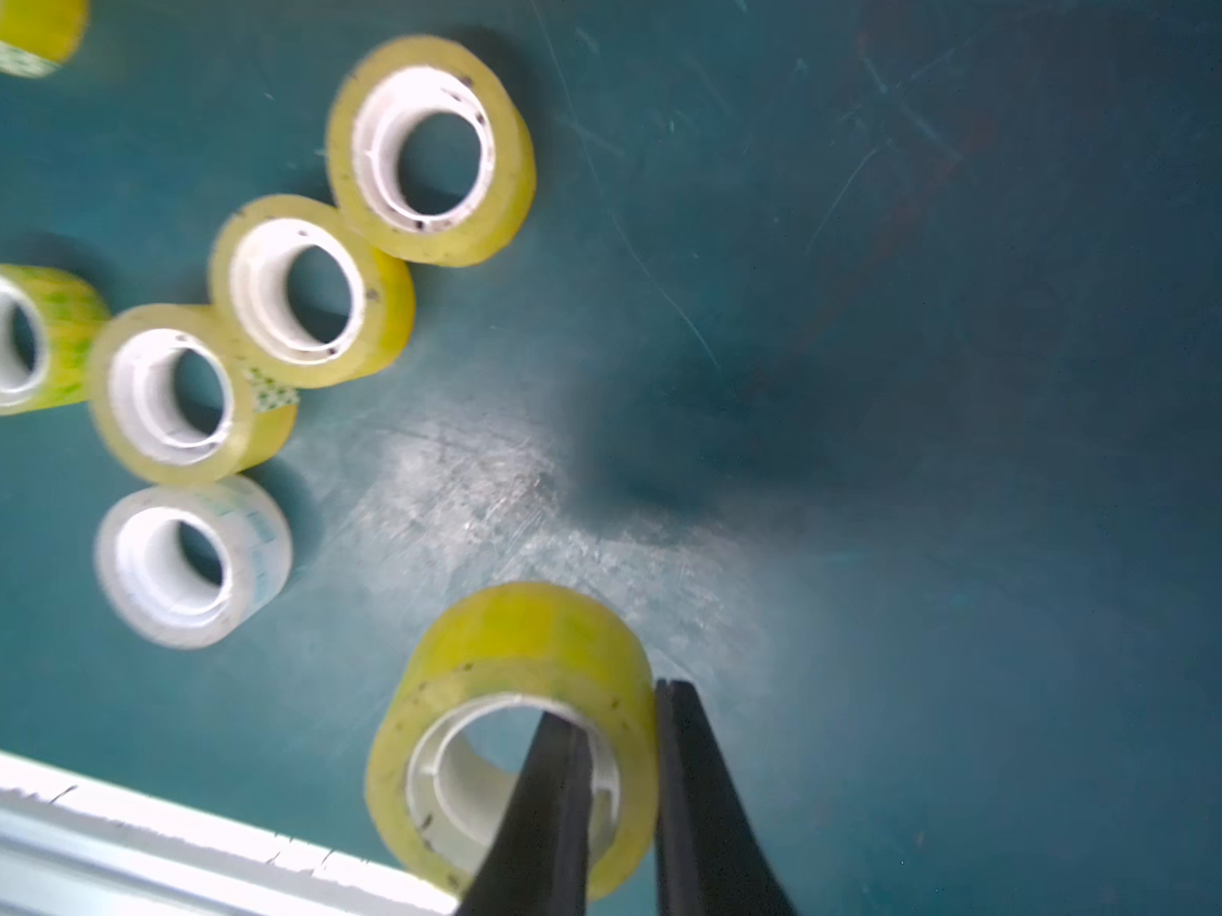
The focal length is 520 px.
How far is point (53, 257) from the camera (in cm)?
15.8
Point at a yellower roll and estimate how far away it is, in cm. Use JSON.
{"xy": [12, 27], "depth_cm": 13.6}
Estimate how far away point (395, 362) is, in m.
0.155
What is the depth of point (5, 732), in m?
0.187
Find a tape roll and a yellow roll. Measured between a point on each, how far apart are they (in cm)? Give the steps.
Tape roll: at (421, 75), depth ≈ 12.9 cm
Yellow roll: at (281, 224), depth ≈ 13.7 cm
Offset in the image plane ≈ 5.0 cm
Depth offset = 13.7 - 12.9 = 0.8 cm
Distance = √(offset in the image plane² + depth offset²) = √(5.0² + 0.8²) = 5.1 cm
